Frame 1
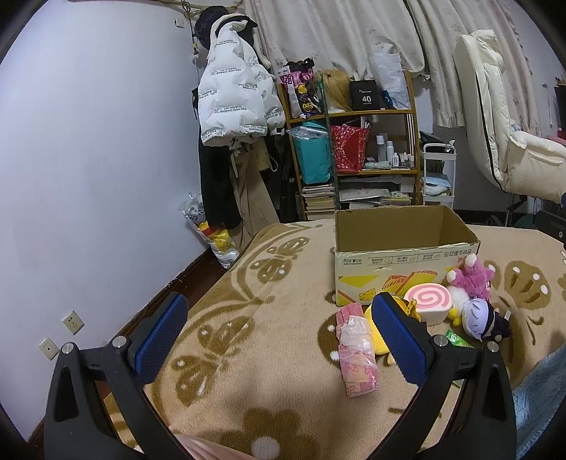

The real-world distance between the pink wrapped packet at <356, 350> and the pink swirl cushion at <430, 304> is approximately 127 mm.
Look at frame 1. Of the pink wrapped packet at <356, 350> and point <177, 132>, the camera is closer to the pink wrapped packet at <356, 350>.
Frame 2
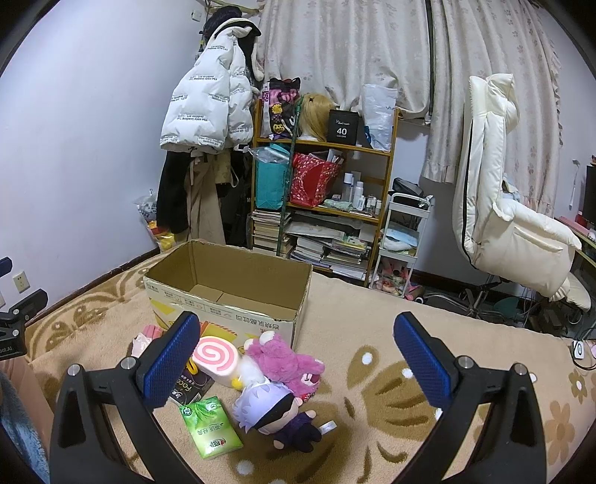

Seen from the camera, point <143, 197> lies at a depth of 1108 mm.
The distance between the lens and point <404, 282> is 1180 mm.
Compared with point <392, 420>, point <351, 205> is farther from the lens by 892 mm.
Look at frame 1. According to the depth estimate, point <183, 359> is 297 mm from the camera.
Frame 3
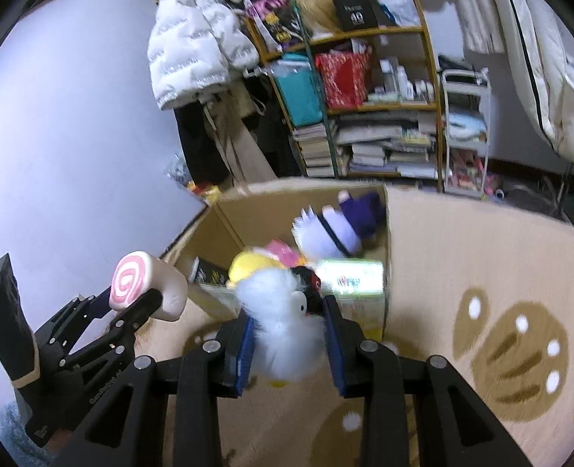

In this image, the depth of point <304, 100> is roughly 867 mm.
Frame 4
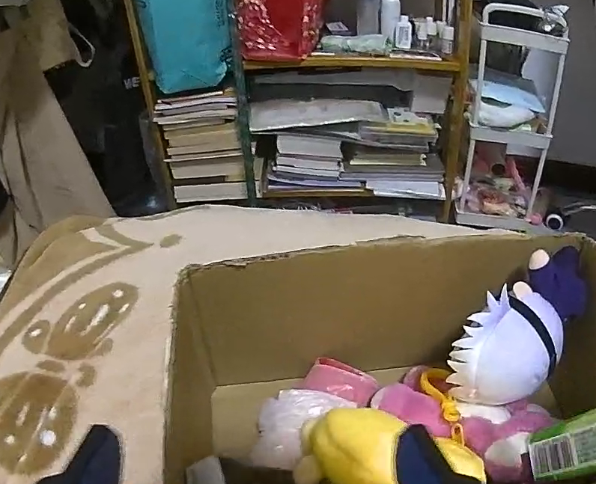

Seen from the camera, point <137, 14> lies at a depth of 815 mm.
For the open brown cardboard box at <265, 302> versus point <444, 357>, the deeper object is point <444, 357>.
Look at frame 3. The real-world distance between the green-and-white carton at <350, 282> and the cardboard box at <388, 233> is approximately 65 mm.
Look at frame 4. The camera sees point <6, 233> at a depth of 894 mm.
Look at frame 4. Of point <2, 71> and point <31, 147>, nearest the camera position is point <2, 71>.
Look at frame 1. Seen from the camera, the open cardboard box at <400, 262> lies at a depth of 275 mm.
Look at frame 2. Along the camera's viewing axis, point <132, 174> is 1008 mm out.
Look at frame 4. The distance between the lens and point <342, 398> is 254 mm.
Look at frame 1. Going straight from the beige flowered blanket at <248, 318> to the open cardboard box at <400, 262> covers 270 mm.
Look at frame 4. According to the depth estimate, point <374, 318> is 264 mm from the camera.
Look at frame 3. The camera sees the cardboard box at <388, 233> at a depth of 201 mm.
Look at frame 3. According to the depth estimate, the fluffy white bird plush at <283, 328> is 99 mm from the camera.
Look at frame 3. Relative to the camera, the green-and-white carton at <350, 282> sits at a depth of 171 mm.
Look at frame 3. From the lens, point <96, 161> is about 822 mm away.
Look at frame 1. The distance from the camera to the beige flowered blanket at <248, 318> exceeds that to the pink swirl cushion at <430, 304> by 122 mm.
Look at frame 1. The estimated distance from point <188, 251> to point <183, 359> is 1028 mm.
